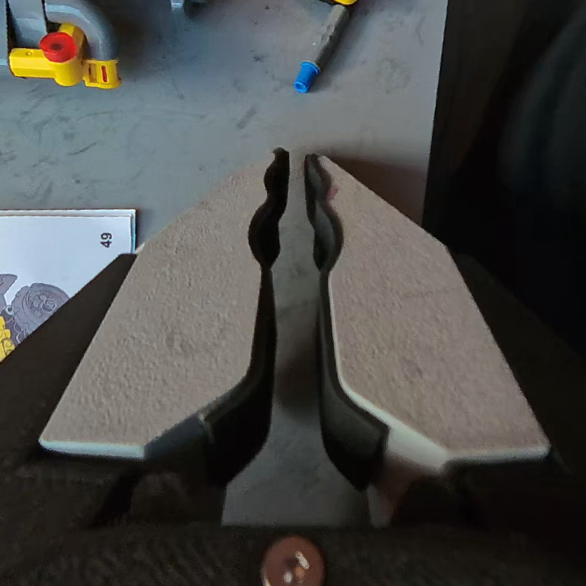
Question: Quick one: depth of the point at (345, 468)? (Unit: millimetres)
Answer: 82 mm

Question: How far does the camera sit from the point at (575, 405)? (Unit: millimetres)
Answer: 72 mm

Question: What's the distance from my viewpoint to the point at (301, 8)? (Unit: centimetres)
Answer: 16 cm

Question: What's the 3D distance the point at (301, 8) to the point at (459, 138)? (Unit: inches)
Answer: 3 in

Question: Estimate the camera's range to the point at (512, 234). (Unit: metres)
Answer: 0.18 m

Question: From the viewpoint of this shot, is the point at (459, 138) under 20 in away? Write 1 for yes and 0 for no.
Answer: 1

